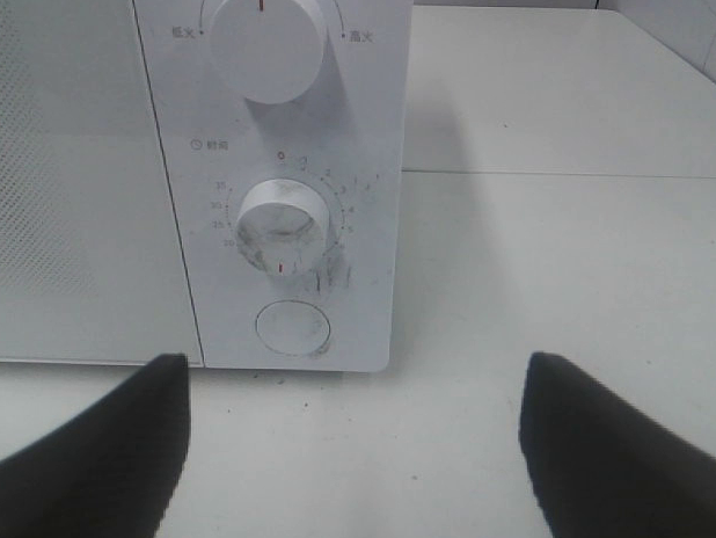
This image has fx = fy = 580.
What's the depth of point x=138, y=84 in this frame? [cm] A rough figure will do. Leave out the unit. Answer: 21
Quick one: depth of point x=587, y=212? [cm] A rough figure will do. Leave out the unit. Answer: 46
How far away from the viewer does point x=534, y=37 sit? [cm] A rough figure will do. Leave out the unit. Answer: 85
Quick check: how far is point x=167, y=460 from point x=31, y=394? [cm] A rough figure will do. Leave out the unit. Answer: 24
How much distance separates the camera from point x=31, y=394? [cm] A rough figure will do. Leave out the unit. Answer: 31
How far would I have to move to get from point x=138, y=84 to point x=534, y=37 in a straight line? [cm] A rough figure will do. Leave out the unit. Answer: 78
